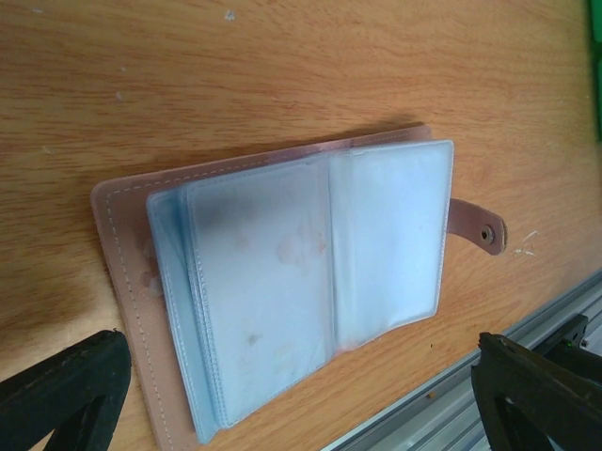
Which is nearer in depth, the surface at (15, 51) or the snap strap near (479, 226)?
the surface at (15, 51)

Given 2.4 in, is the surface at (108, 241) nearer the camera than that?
no

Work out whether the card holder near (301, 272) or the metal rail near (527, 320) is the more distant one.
the metal rail

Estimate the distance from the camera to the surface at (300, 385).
around 6.9 in

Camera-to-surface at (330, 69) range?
around 5.7 in

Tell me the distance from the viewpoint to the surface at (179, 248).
around 4.3 in

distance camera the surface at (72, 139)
around 3.9 in

